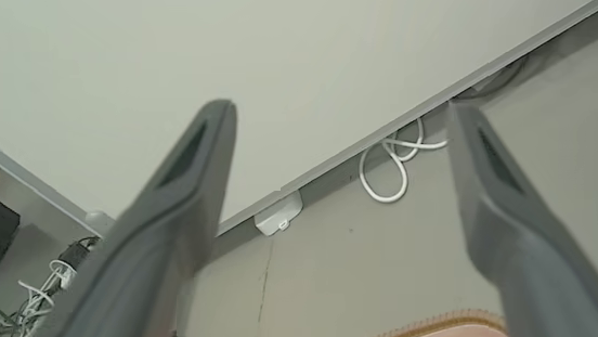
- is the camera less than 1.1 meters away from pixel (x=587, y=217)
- Yes.
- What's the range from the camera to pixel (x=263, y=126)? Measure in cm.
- 85.0 centimeters from the camera.
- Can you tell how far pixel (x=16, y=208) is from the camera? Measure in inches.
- That's 94.7 inches.
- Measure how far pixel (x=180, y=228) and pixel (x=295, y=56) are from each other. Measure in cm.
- ~70.1 centimeters
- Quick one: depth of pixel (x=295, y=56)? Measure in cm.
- That's 76.3 centimeters.
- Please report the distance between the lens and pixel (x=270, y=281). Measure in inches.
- 36.7 inches from the camera.
